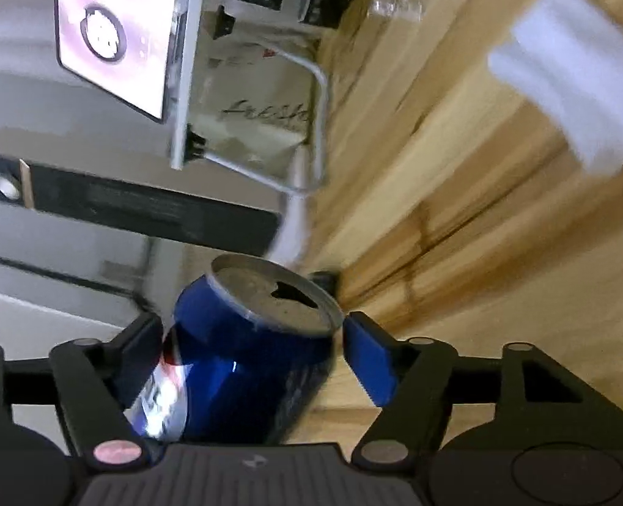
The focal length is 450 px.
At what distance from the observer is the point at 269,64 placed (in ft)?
2.706

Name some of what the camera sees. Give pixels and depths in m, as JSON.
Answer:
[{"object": "wooden counter", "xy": [524, 228], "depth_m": 0.221}, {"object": "white folded cloth-like block", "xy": [586, 82], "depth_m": 0.159}]

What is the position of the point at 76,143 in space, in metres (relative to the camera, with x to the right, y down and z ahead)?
(-0.382, -0.177, 0.655)

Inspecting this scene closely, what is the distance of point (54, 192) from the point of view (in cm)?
64.4

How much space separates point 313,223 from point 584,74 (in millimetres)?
494

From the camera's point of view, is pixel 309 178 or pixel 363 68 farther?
pixel 309 178

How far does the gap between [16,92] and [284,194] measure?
26.55 inches

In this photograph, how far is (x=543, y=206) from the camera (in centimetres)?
20.9

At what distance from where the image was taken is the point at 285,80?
2.636ft

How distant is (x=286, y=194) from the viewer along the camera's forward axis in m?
0.735

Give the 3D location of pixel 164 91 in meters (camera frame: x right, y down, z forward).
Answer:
(-0.146, -0.162, 0.417)

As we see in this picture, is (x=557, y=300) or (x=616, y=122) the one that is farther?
(x=557, y=300)

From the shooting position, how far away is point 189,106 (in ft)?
1.432

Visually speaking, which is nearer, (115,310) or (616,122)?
(616,122)

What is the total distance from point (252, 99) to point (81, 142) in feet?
1.018

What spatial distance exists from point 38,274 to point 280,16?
2.152 feet

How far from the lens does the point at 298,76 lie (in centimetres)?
81.6

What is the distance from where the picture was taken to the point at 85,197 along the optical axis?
660 millimetres
